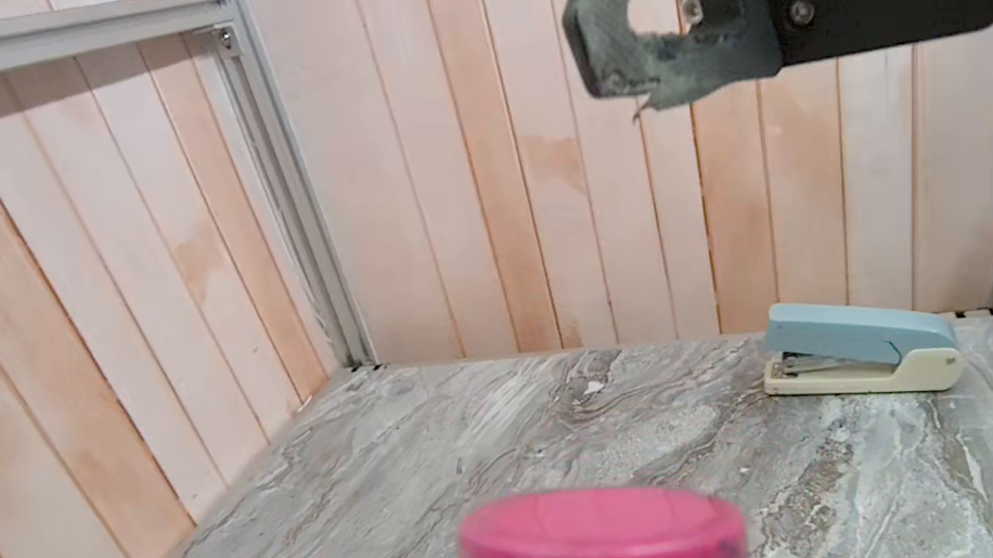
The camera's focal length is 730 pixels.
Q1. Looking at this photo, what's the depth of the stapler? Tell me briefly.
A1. From where the picture was taken, the stapler is about 55.8 cm away.

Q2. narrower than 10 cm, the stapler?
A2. yes

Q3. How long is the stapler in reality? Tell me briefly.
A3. Lengthwise, the stapler comes in at around 13.8 cm.

